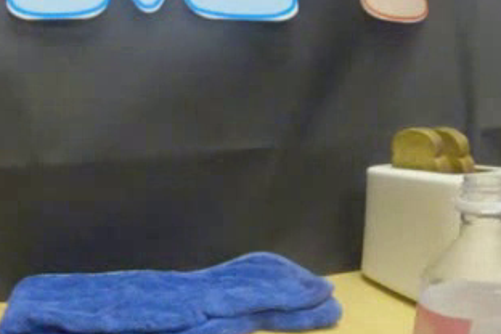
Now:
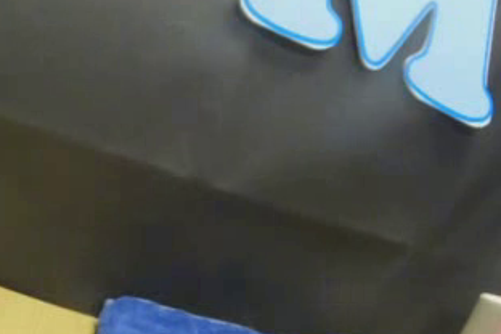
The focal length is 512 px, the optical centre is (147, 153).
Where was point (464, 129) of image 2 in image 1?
[275, 25]
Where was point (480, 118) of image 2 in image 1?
[286, 9]
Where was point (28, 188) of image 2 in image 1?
out of view
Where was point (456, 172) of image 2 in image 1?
[289, 66]
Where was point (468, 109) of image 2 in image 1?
[268, 8]
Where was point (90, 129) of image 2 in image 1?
out of view
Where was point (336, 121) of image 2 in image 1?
[142, 67]
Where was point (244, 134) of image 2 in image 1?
[61, 112]
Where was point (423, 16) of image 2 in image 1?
out of view
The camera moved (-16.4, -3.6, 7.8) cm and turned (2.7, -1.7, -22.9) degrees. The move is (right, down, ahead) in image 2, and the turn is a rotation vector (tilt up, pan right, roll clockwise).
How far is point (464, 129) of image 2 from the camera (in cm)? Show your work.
In image 1: (275, 25)
Lens distortion: too large to triangulate
Depth: about 57.6 cm
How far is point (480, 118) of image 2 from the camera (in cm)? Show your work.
In image 1: (286, 9)
Lens distortion: too large to triangulate
Depth: about 57.7 cm
